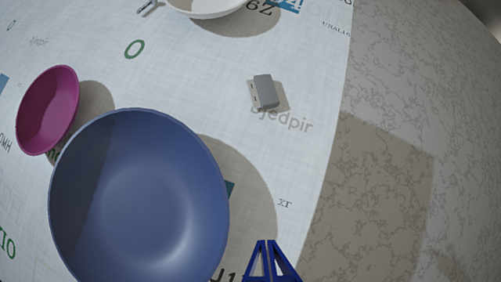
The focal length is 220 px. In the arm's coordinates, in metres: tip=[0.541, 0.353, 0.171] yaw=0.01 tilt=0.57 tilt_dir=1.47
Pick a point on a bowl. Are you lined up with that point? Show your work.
Bowl: at (138, 201)
Going straight down, the gripper lands at: (249, 227)
Offset right in the picture ≈ -0.099 m
Offset up in the picture ≈ 0.018 m
Picture right, in the arm's axes = (cos(yaw), sin(yaw)) = (cos(0.01), sin(0.01)) = (1.000, 0.010)
Picture up, in the arm's axes = (-sin(yaw), cos(yaw)) = (-0.010, 1.000)
Move = offset right · picture right + offset up · picture up = -0.099 · (1.000, 0.010) + 0.018 · (-0.010, 1.000) = (-0.099, 0.017) m
Goal = tip + move = (0.541, 0.353) + (-0.099, 0.017) = (0.442, 0.370) m
Length of the move = √((-0.099)² + 0.017²) = 0.100 m
Lined up (within 0.02 m)? 0.100 ≥ 0.02, so no
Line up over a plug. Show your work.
Plug: at (262, 92)
Going straight down, the gripper lands at: (249, 227)
Offset right in the picture ≈ 0.012 m
Offset up in the picture ≈ 0.123 m
Picture right, in the arm's axes = (cos(yaw), sin(yaw)) = (cos(0.01), sin(0.01)) = (1.000, 0.010)
Picture up, in the arm's axes = (-sin(yaw), cos(yaw)) = (-0.010, 1.000)
Move = offset right · picture right + offset up · picture up = 0.012 · (1.000, 0.010) + 0.123 · (-0.010, 1.000) = (0.011, 0.123) m
Goal = tip + move = (0.541, 0.353) + (0.011, 0.123) = (0.552, 0.476) m
Length of the move = √(0.011² + 0.123²) = 0.123 m
Lined up before moving (within 0.02 m)? 0.123 ≥ 0.02, so no
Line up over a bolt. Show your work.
Bolt: at (146, 5)
Going straight down, the gripper lands at: (249, 227)
Offset right in the picture ≈ -0.136 m
Offset up in the picture ≈ 0.258 m
Picture right, in the arm's axes = (cos(yaw), sin(yaw)) = (cos(0.01), sin(0.01)) = (1.000, 0.010)
Picture up, in the arm's axes = (-sin(yaw), cos(yaw)) = (-0.010, 1.000)
Move = offset right · picture right + offset up · picture up = -0.136 · (1.000, 0.010) + 0.258 · (-0.010, 1.000) = (-0.139, 0.257) m
Goal = tip + move = (0.541, 0.353) + (-0.139, 0.257) = (0.402, 0.610) m
Length of the move = √((-0.139)² + 0.257²) = 0.292 m
Lined up before moving (within 0.02 m)? 0.292 ≥ 0.02, so no
